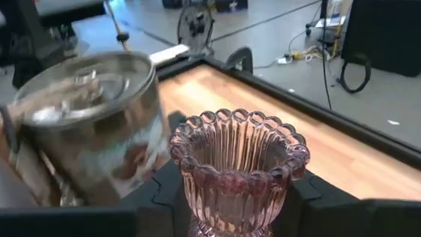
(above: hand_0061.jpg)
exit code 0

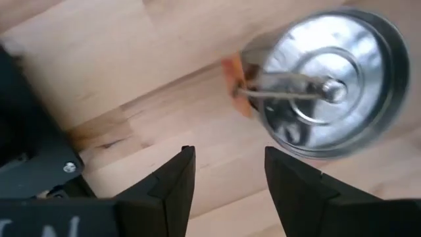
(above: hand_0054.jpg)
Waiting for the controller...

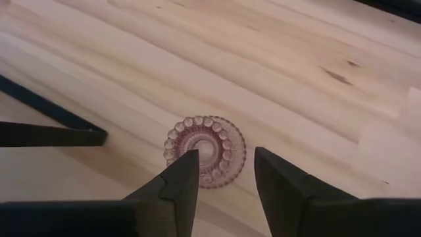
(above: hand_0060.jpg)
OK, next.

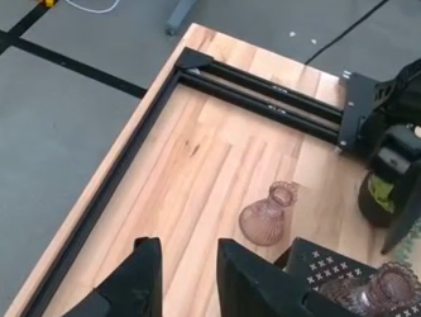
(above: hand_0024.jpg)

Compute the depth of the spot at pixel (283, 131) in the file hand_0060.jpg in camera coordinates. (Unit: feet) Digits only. 0.7
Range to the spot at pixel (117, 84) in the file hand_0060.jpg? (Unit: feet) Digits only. 0.8
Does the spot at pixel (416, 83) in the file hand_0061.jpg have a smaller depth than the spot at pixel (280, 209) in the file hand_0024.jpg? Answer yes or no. no
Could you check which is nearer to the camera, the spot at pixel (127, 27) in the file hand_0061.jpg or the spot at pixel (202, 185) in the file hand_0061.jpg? spot at pixel (202, 185) in the file hand_0061.jpg
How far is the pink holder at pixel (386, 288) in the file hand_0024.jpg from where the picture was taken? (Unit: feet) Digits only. 1.2
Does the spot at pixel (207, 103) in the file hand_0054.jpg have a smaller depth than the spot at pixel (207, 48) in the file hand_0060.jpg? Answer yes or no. yes
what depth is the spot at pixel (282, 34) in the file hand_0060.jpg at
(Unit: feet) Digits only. 0.7
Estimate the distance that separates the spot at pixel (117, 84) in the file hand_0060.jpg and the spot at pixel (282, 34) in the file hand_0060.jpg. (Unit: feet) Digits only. 0.6
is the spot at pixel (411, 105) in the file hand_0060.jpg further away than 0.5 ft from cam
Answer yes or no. yes
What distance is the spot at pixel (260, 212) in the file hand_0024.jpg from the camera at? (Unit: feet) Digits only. 2.0
